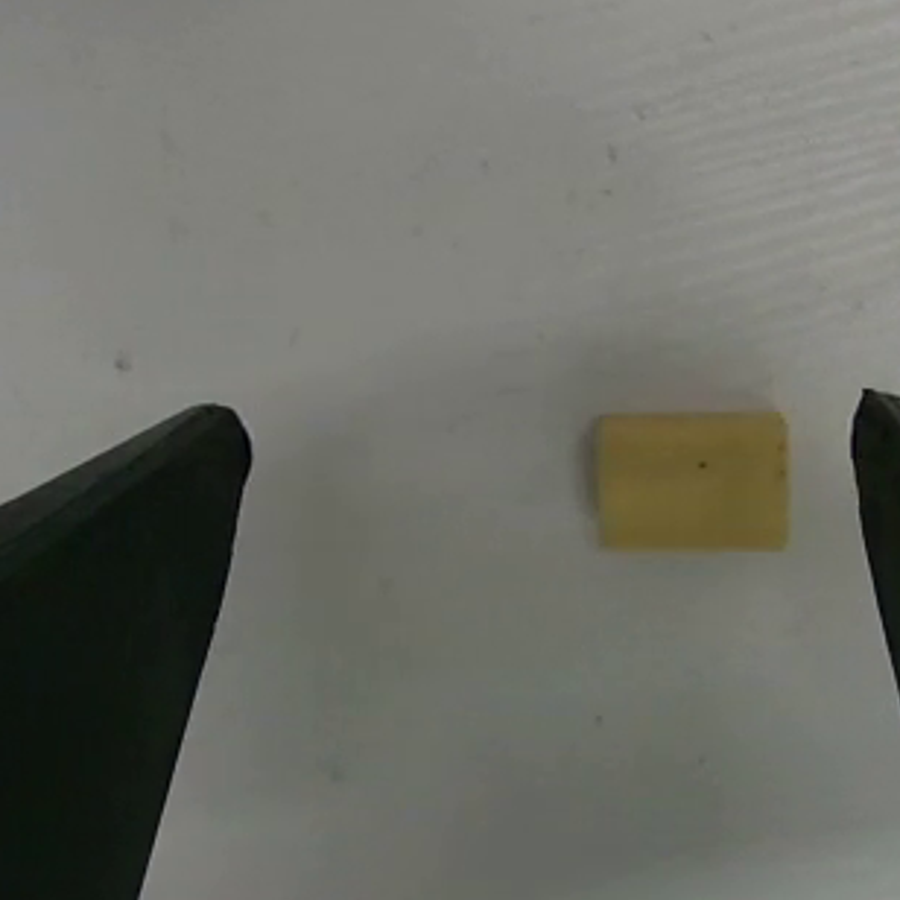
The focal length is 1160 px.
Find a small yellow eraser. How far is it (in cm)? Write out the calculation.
Position in the image: (682, 477)
Opposite edges: (597, 480), (787, 480)
Size in the image = 787 − 597 = 190 px
Real size ≈ 3.2 cm
Distance = focal length × real size / size in the image = 1160 × 3.2 / 190 = 19.5 cm
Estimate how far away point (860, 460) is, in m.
0.148
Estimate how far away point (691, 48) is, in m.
0.196
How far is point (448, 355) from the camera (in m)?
0.207
